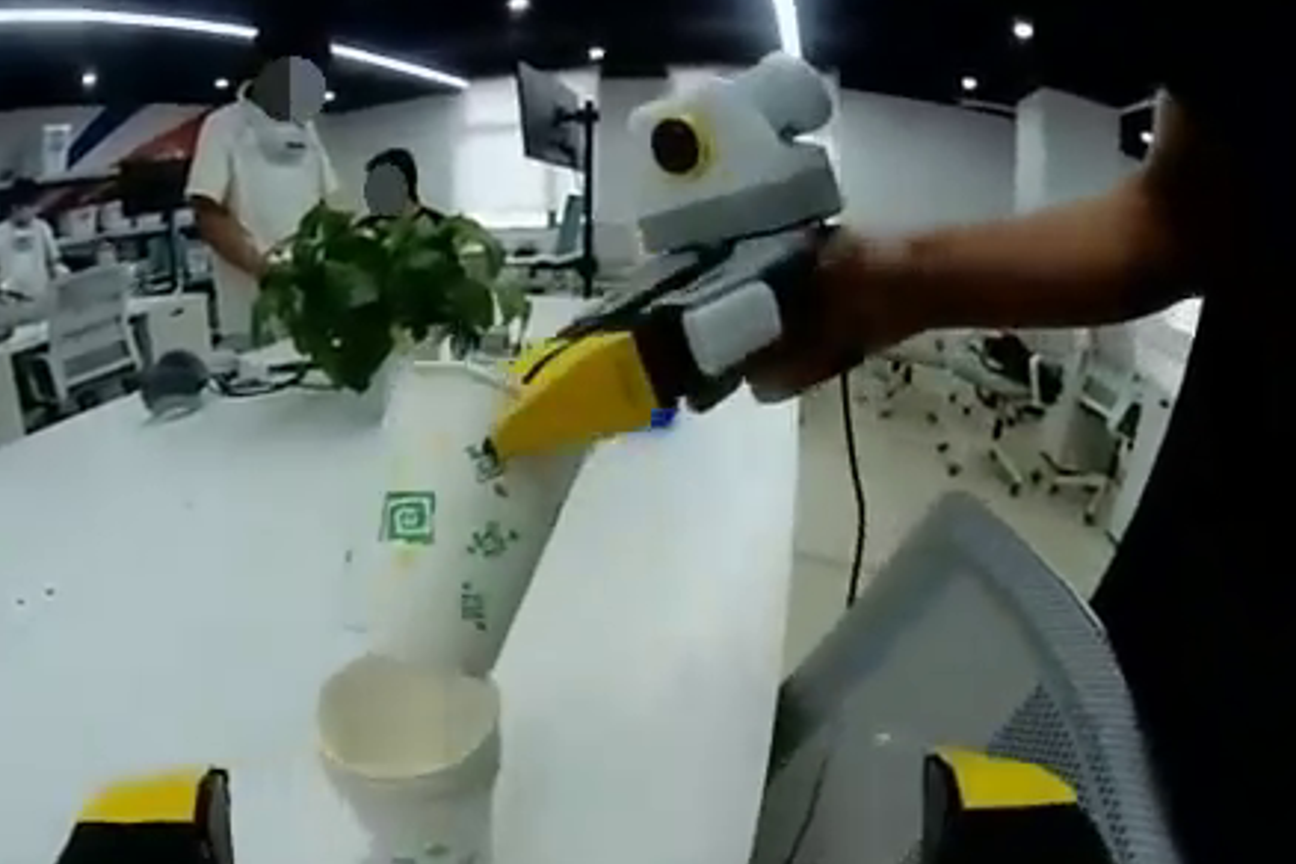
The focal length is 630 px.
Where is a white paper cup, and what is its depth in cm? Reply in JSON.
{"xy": [468, 522], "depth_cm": 18.0}
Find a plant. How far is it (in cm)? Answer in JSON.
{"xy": [356, 285], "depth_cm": 74.4}
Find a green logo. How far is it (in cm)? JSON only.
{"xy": [409, 522], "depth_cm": 17.8}
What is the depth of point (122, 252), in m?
4.052
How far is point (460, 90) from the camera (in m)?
5.198
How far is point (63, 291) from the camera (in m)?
2.135
